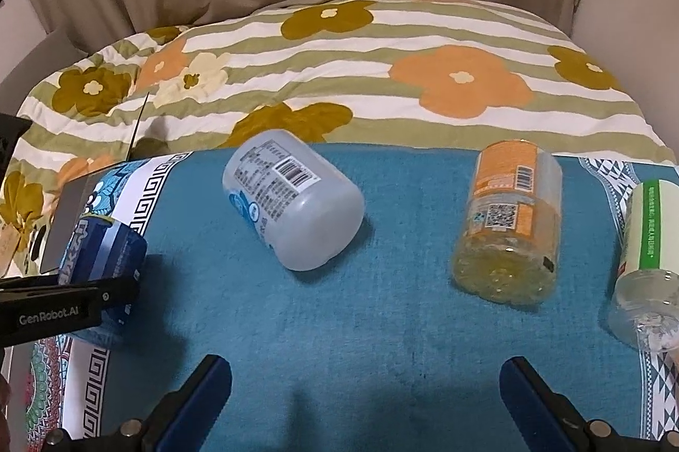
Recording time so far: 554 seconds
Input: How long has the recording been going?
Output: 554 seconds
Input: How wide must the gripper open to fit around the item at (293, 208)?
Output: 5.3 cm.
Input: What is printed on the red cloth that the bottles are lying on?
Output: The cloth is teal blue, not red
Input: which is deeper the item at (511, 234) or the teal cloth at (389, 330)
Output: The teal cloth.
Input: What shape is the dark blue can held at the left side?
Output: Cylindrical
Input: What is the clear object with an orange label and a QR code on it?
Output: A plastic bottle
